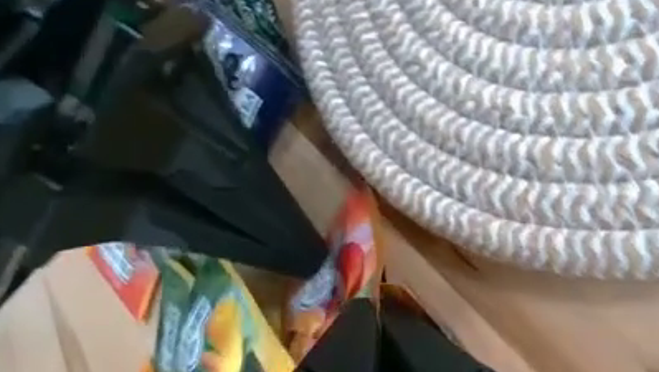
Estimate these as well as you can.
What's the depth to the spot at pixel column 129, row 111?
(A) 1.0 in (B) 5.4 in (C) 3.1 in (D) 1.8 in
B
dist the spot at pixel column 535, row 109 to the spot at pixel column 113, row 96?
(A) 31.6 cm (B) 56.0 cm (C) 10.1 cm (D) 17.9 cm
C
